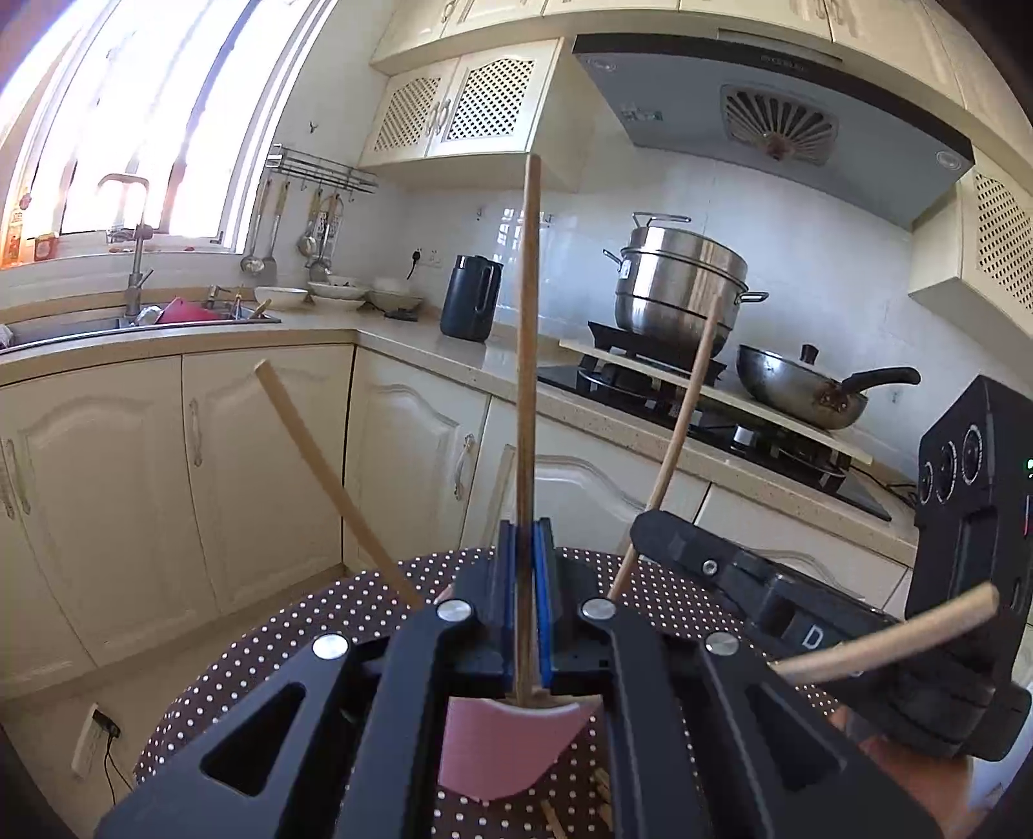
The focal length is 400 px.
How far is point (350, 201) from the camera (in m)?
1.20
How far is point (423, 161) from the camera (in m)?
1.04
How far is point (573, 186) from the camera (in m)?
1.07
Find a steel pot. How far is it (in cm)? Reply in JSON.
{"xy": [672, 272], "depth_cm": 68.9}
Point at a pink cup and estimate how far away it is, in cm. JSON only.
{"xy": [496, 747], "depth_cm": 12.3}
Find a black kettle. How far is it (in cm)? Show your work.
Position in the image: (468, 313)
Edge pixels: (447, 291), (495, 303)
Size in the image = sqrt((495 - 447)^2 + (303 - 291)^2) = 49 px
Physical size: about 13.2 cm
Distance from the camera = focal length * physical size / size in the image = 400 * 13.2 / 49 = 107.8 cm
